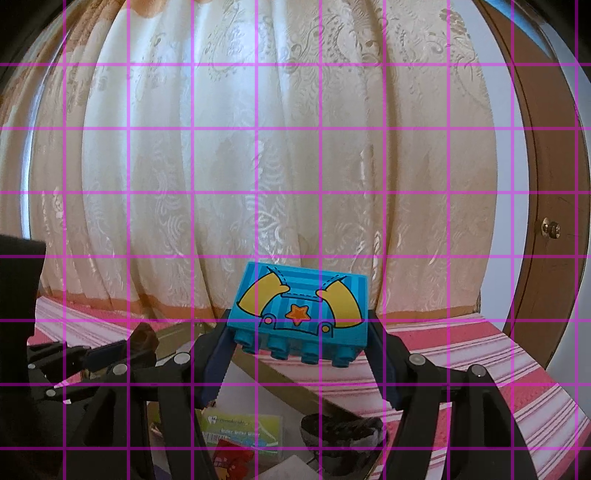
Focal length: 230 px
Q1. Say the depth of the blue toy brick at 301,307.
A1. Around 102 mm.

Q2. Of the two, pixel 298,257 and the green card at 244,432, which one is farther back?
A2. Pixel 298,257, I'd say.

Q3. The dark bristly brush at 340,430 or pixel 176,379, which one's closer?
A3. pixel 176,379

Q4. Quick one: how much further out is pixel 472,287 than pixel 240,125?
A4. Looks like 84 mm.

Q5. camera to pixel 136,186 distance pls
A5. 311 mm.

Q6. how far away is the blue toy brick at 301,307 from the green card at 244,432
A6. ~144 mm

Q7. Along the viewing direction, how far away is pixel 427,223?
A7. Close to 300 mm.

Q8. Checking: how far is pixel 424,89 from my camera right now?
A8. Pixel 424,89 sits about 226 mm away.

